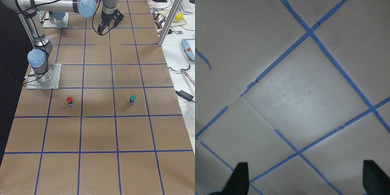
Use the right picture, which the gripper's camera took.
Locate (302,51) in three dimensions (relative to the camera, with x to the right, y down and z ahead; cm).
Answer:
(2.3, -10.7, 43.7)

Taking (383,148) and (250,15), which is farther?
(383,148)

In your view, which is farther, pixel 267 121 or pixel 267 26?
pixel 267 121

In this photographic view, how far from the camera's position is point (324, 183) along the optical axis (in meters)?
0.61

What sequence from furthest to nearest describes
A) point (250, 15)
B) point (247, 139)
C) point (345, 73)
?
point (247, 139)
point (345, 73)
point (250, 15)

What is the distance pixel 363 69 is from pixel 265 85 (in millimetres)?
243

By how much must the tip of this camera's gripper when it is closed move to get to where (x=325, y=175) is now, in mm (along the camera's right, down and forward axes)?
(95, 188, 438)

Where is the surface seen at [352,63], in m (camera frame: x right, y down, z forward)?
(0.138, -0.078, 0.434)

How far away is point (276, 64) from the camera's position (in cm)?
46.0

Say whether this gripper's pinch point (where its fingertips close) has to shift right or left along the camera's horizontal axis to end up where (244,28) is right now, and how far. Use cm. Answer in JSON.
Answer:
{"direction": "left", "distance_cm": 12.0}

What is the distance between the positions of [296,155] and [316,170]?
84 mm

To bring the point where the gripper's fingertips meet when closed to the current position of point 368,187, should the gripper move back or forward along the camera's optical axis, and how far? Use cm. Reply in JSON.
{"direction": "back", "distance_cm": 2.5}

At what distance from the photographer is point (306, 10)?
39.8 cm

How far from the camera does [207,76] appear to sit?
0.50m

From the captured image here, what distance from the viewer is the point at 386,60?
1.381 feet

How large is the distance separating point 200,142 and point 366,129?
0.52 meters

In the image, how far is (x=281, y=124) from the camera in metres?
0.54

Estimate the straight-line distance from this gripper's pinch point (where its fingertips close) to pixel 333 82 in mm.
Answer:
327

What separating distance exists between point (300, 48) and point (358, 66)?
0.14 m

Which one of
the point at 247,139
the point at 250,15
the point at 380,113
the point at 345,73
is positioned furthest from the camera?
the point at 247,139

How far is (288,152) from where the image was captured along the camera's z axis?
22.75 inches

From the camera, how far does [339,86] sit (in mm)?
463

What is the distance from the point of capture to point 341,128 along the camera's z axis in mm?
514

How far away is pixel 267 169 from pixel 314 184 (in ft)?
0.53

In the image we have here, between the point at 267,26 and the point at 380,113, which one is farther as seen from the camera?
the point at 380,113

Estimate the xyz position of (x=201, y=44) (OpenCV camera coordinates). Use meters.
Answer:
(-0.225, -0.130, 0.464)

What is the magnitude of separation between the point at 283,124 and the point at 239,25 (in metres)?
0.28
